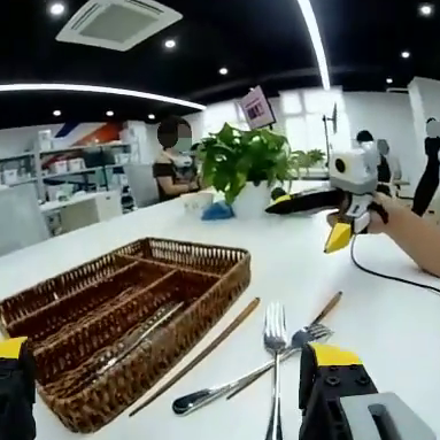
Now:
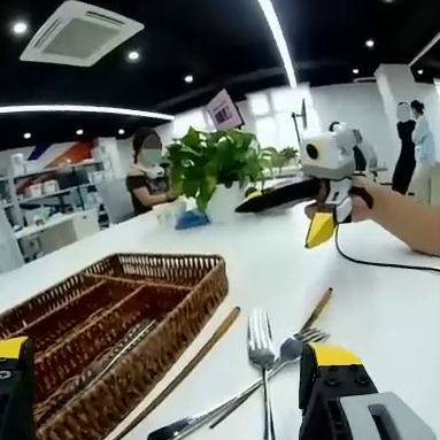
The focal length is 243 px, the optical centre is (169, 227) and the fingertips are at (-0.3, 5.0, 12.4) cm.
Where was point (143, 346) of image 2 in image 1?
[176, 323]
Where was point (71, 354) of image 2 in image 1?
[106, 326]
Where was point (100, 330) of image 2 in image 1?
[134, 306]
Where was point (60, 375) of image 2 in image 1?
[94, 344]
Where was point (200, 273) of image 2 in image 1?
[226, 264]
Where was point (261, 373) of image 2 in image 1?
[273, 356]
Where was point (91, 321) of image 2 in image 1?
[123, 297]
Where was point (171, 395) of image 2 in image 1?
[196, 367]
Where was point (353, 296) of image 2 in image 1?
[360, 302]
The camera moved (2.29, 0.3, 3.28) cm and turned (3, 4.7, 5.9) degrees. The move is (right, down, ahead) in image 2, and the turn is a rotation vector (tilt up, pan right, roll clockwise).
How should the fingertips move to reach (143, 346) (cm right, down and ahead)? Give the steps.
Match in image 1: (176, 323)
Lens distortion: too large to triangulate
Estimated depth ~ 19.1 cm
Right of the camera ~ -2.3 cm
Down from the camera ~ 10.3 cm
From the fingertips = (right, down, depth) - fingertips = (-2.3, 10.3, 19.1) - (-0.3, 5.0, 12.4) = (-2.0, 5.3, 6.7) cm
Between the fingers? no
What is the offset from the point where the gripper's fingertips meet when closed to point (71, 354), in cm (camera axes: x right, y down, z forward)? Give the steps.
Match in image 1: (106, 326)
Lens distortion: too large to triangulate
Estimated depth ~ 21.9 cm
Right of the camera ~ -10.5 cm
Down from the camera ~ 13.6 cm
From the fingertips = (right, down, depth) - fingertips = (-10.5, 13.6, 21.9) - (-0.3, 5.0, 12.4) = (-10.2, 8.6, 9.5) cm
Between the fingers? no
